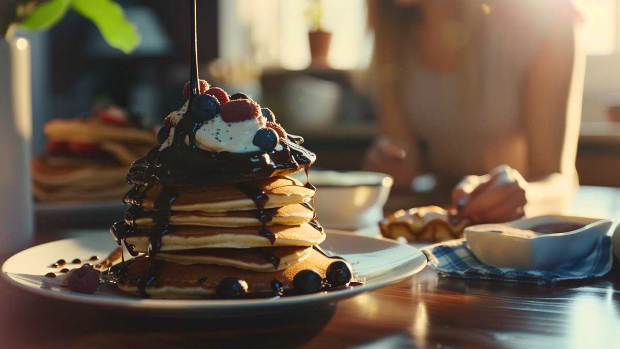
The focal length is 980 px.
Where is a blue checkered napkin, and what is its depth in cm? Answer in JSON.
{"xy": [476, 269], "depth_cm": 66.3}
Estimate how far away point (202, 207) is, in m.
0.562
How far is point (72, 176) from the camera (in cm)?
106.8
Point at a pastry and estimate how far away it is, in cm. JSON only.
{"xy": [423, 225], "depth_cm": 79.9}
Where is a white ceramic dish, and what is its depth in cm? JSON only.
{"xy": [536, 245], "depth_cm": 65.5}
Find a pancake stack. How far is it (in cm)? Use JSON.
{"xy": [223, 209], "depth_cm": 56.5}
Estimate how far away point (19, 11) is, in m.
0.848
